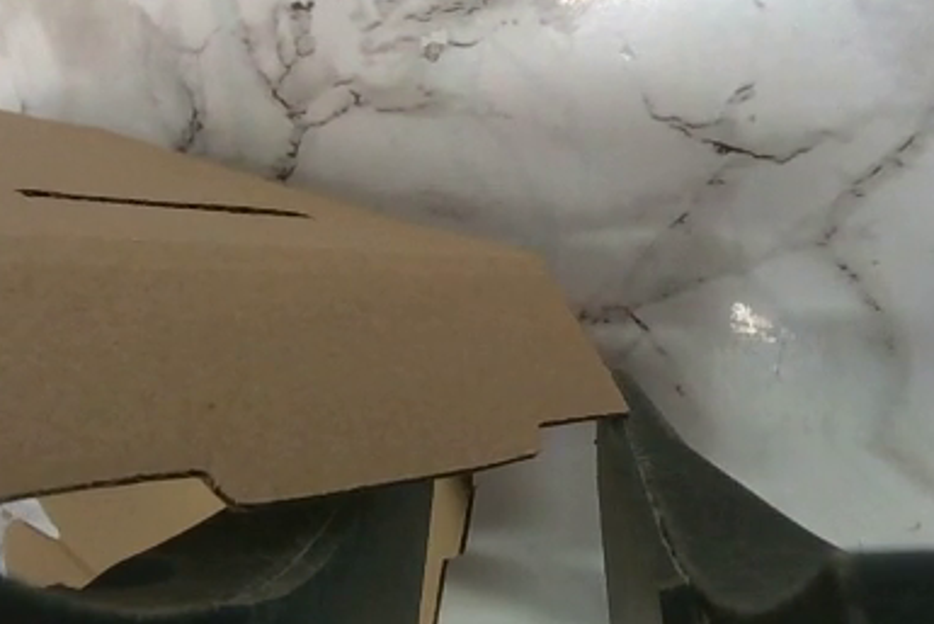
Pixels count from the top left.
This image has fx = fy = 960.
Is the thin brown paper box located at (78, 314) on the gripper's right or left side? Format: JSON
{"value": "left"}
